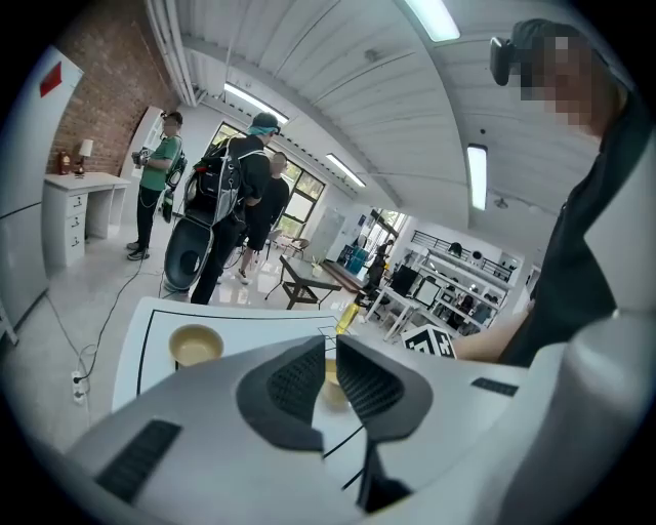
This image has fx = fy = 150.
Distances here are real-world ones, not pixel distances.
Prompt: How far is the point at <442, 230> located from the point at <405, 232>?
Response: approximately 4.0 feet

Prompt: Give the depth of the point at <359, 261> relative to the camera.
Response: approximately 16.9 feet

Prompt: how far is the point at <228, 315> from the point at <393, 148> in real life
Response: approximately 9.9 feet

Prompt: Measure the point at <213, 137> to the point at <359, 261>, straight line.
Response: approximately 17.9 feet

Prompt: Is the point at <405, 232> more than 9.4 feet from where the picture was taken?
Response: yes

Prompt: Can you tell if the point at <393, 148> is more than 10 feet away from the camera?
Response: no

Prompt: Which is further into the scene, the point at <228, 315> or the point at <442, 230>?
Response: the point at <442, 230>

